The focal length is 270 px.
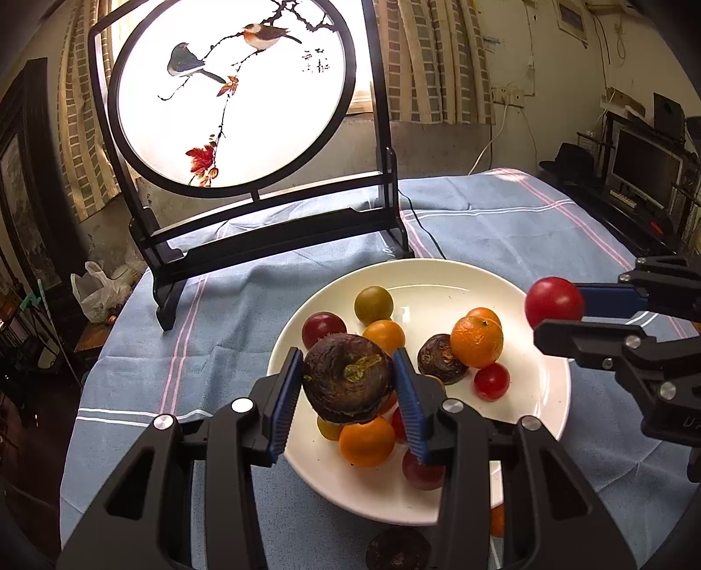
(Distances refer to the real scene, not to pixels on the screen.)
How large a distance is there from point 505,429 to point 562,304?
6.3cm

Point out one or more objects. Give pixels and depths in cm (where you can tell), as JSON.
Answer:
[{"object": "red fruit", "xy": [554, 302], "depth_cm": 9.3}, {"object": "monitor", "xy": [646, 169]}, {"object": "black framed round bird screen", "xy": [231, 91], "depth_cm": 21.9}, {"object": "dark brown wrinkled fruit", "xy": [349, 384], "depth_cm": 10.4}, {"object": "white plate", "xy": [547, 419]}]

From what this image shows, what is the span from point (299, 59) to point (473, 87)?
0.774 metres

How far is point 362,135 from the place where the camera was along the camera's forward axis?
88.7 centimetres

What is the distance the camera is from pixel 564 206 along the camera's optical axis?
0.400m

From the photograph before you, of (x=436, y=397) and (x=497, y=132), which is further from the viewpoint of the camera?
(x=497, y=132)

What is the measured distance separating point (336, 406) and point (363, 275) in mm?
200

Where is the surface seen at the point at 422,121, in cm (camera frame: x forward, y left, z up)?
(71.2, -24.0, 52.8)

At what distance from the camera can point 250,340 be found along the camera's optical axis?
0.275 metres

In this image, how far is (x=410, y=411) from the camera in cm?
8.3

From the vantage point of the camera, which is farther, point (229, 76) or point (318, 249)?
point (318, 249)

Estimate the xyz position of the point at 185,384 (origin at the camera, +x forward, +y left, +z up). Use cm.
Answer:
(23.3, 16.8, -10.0)

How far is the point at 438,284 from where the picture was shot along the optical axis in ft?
0.920

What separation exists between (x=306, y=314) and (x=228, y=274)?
0.593 feet

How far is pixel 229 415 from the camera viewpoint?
71 mm

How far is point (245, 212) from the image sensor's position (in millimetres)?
311

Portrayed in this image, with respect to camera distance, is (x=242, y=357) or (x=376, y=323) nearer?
(x=376, y=323)

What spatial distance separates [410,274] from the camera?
0.288m
